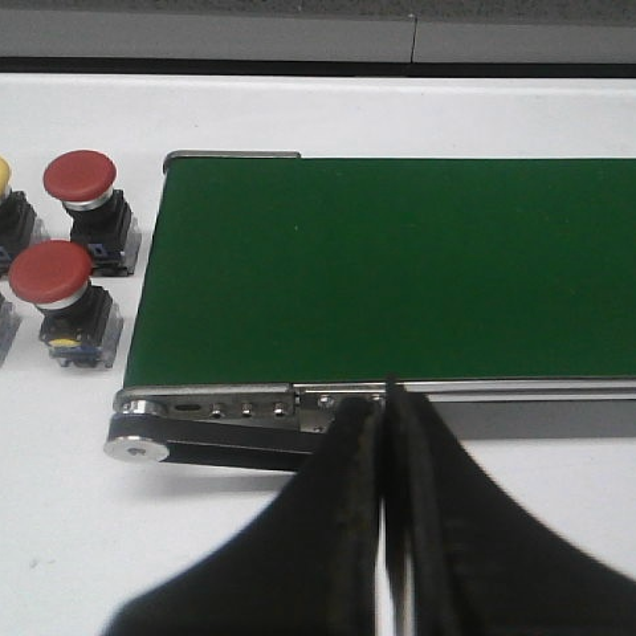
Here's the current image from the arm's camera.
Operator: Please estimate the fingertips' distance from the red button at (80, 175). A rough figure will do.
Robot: 318 millimeters
